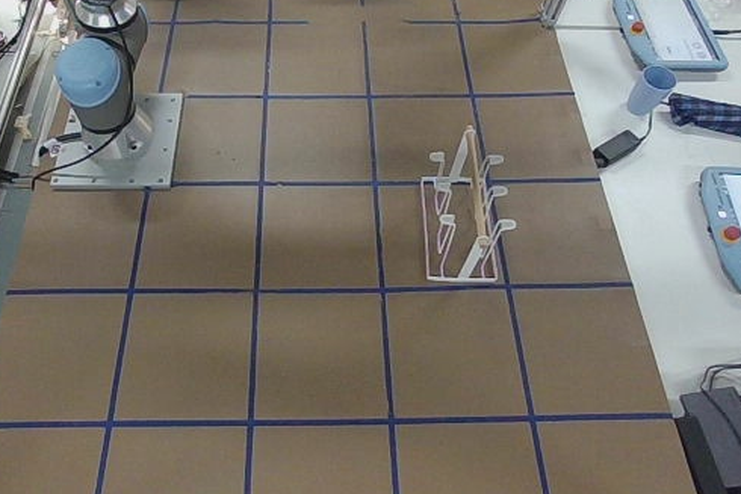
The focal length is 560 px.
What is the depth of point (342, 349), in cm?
100.7
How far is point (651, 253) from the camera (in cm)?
118.2
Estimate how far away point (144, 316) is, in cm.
104.0
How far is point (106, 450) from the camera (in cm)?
92.6
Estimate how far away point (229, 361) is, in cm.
100.2
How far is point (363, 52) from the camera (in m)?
1.37
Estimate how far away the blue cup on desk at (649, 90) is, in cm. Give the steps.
Actual span ≈ 12.8 cm
Opposite edges: (633, 114), (665, 67)
Span in the image = √((665 - 633)² + (114 - 67)²) = 57 px
Distance = focal length × actual span / span in the image = 560 × 12.8 / 57 = 125.8 cm
